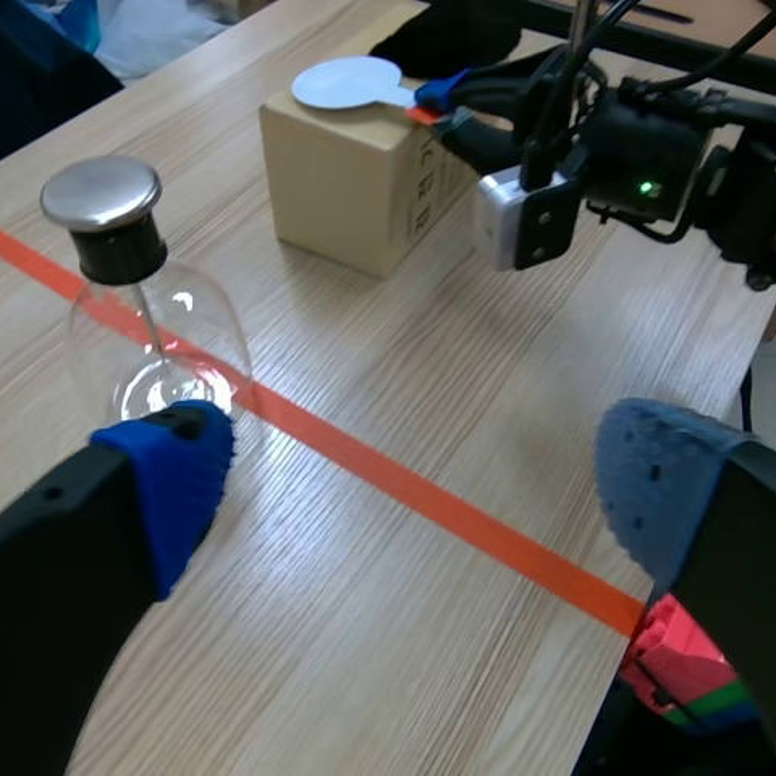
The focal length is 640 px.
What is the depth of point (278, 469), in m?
0.36
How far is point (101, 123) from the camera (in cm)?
57.0
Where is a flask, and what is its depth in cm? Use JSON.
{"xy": [154, 330], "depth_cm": 30.8}
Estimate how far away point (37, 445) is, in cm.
36.9
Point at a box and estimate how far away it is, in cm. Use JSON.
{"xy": [362, 178], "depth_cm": 39.3}
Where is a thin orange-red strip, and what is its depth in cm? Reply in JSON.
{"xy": [451, 513], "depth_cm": 34.1}
